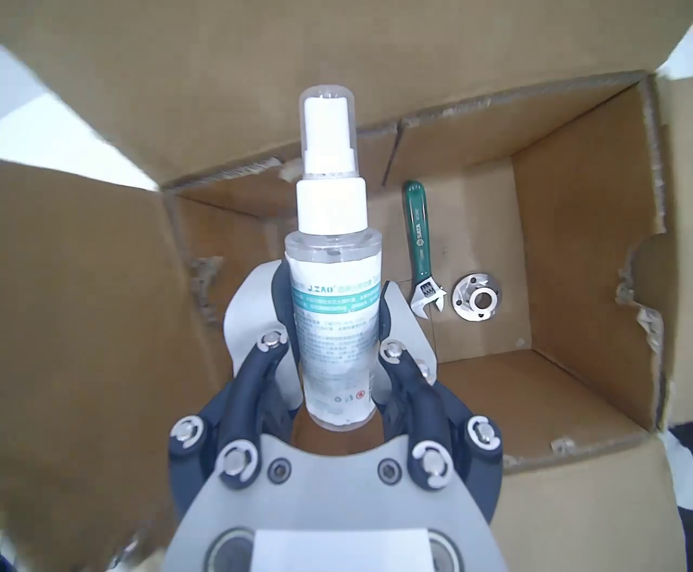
how far apart the round metal flange seen at (476, 297) and the green-handled wrench seen at (420, 244)
A: 88mm
B: 131mm
A
how far apart the point at (417, 377) and the point at (605, 474)
A: 195mm
B: 92mm
C: 411mm
D: 867mm
A
how far apart the point at (182, 145) and the point at (542, 239)
A: 493mm
B: 853mm
C: 1478mm
D: 284mm
D
how far apart the point at (604, 417) and the point at (390, 313)
A: 214mm
B: 104mm
A
Is the point at (417, 377) more in the foreground than the point at (605, 474)?
A: Yes
B: No
A
How far is the round metal flange seen at (476, 297) from me, looking through this camera?
A: 290mm
B: 410mm
A
